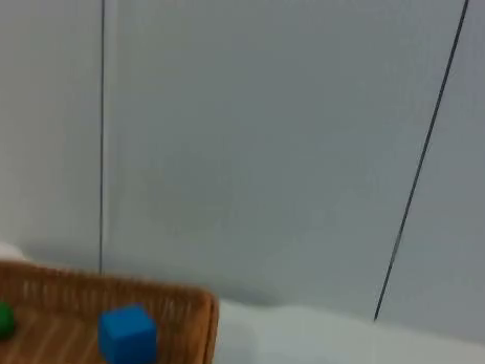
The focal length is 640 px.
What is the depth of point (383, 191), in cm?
78.2
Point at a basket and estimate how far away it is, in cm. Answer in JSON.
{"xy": [69, 309], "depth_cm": 79.2}
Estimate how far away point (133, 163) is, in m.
0.843
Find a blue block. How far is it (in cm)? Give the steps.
Position in the image: (127, 330)
Edges: (98, 338), (156, 338)
Size in the image = 156 - 98 = 58 px
Physical size ≈ 6.5 cm
Depth = focal length · physical size / size in the image = 640 · 6.5 / 58 = 71.7 cm
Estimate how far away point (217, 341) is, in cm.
79.7
